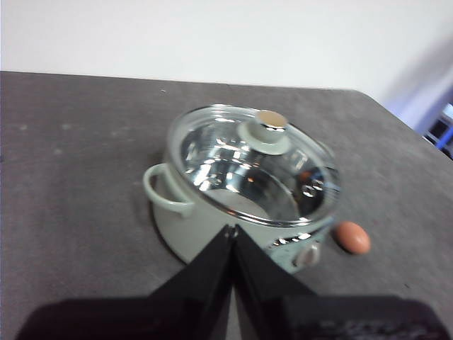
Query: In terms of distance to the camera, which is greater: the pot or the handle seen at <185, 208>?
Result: The pot sits farther back.
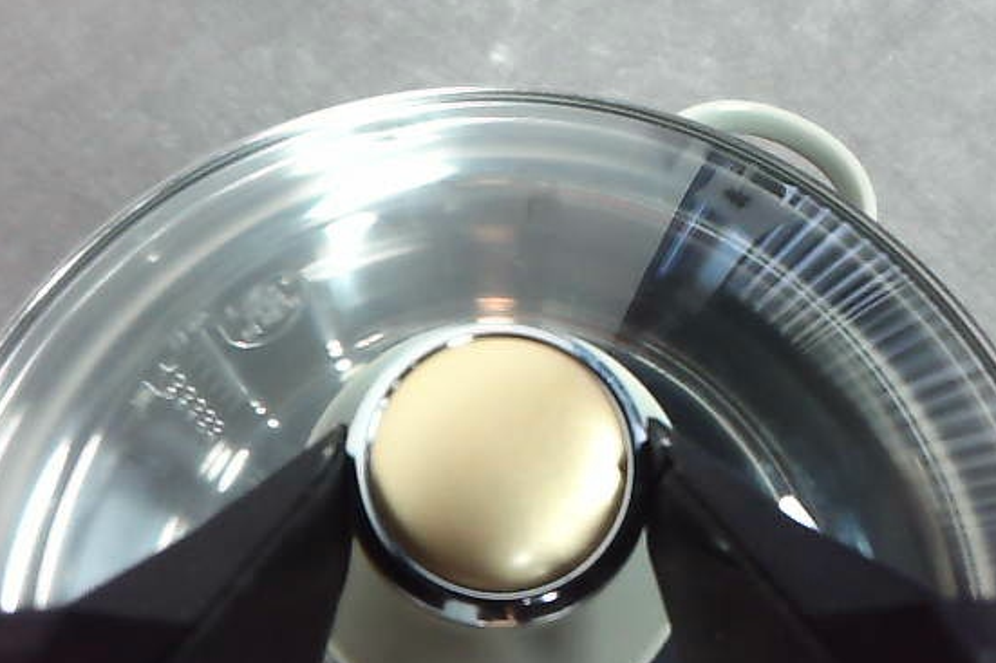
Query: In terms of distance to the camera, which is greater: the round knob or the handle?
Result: The handle sits farther back.
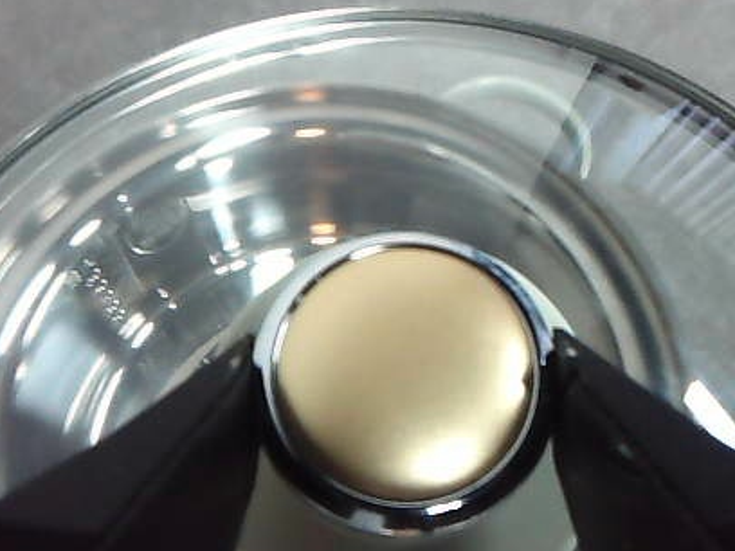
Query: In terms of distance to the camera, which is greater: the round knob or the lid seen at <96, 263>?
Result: The lid sits farther back.
